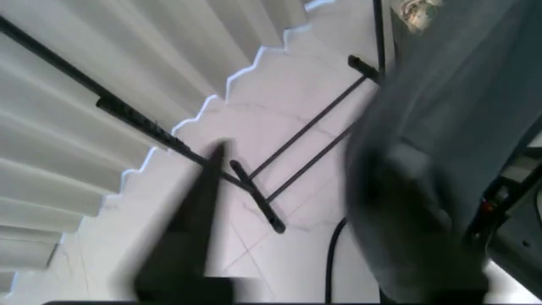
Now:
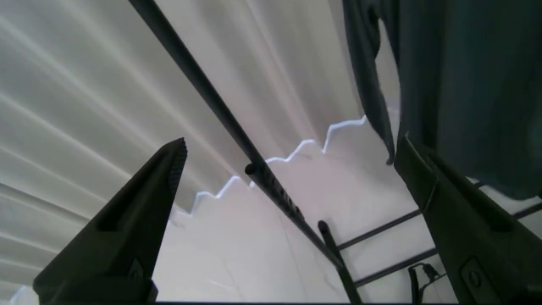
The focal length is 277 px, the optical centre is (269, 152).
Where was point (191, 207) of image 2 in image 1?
[119, 187]
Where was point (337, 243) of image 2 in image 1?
[248, 174]
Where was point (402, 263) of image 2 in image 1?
[300, 171]
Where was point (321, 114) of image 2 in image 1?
[212, 67]
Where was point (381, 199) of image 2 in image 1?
[278, 128]
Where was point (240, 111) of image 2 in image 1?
[131, 81]
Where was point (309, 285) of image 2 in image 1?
[233, 215]
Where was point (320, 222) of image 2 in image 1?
[231, 161]
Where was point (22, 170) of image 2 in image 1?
out of view
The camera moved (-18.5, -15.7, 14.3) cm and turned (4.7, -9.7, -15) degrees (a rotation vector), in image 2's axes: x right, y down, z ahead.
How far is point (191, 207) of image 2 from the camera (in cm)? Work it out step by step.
Same point in image 1: (119, 187)
Lens distortion: small
With the camera's turn undone = (119, 187) rotated by (-4.7, 9.7, 15) degrees = (167, 175)
Parallax in y = 175 - 207 = -32 px
Pixels from centre = 175 - 152 = 23 px
Depth = (focal length × move down - pixels from centre × move ahead) / parallax = (277 × (-15.7) - 23 × 14.3) / (-32) = (-4348.9 - 328.9) / (-32) = -4677.8 / (-32) = 146.2 cm
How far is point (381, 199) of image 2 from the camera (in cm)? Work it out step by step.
Same point in image 1: (278, 128)
Lens distortion: small
With the camera's turn undone = (278, 128) rotated by (-4.7, 9.7, 15) degrees = (328, 160)
Parallax in x = 328 - 381 = -53 px
Pixels from centre = 328 - 269 = 59 px
Depth = (focal length × move right - pixels from centre × move ahead) / parallax = (277 × (-18.5) - 59 × 14.3) / (-53) = (-5124.5 - 843.7) / (-53) = -5968.2 / (-53) = 112.6 cm
